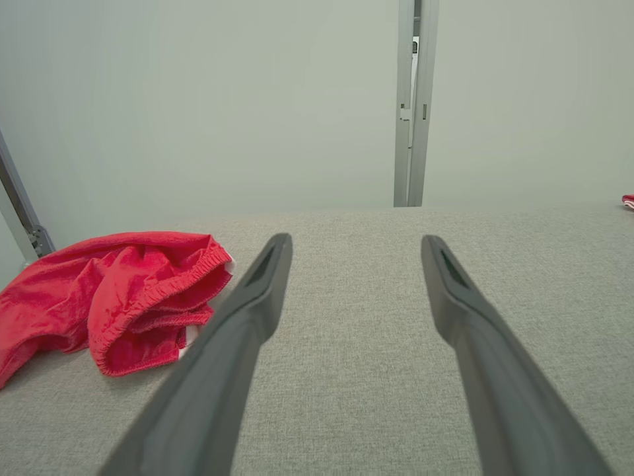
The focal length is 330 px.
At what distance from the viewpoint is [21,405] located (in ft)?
0.869

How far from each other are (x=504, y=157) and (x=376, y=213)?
50.2 cm

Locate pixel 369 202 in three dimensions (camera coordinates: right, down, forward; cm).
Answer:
(14.1, -9.6, 85.3)

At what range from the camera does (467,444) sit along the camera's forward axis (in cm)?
20.7

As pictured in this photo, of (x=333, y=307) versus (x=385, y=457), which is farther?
(x=333, y=307)

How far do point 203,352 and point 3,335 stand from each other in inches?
13.67

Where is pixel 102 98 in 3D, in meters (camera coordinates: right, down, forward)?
(-0.507, -0.330, 0.778)

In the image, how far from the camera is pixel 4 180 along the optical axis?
0.880 m

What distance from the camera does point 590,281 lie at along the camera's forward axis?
1.032 feet

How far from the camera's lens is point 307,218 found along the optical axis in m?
0.514

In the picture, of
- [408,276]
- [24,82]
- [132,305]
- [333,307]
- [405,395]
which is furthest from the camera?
[24,82]

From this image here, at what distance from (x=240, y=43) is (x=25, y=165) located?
66.4 cm

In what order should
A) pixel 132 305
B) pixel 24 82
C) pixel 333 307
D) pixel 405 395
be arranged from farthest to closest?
pixel 24 82 → pixel 333 307 → pixel 132 305 → pixel 405 395

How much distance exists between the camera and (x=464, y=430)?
214mm

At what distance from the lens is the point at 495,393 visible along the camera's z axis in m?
0.063

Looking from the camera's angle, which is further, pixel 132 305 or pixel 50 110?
pixel 50 110

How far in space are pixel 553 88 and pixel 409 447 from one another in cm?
84.7

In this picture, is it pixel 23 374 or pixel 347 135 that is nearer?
pixel 23 374

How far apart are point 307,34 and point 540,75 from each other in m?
0.541

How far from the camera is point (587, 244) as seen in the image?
14.88 inches

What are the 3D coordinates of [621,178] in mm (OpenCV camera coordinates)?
(821, -159, 783)

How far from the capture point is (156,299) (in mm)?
267

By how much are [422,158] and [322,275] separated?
0.560 metres
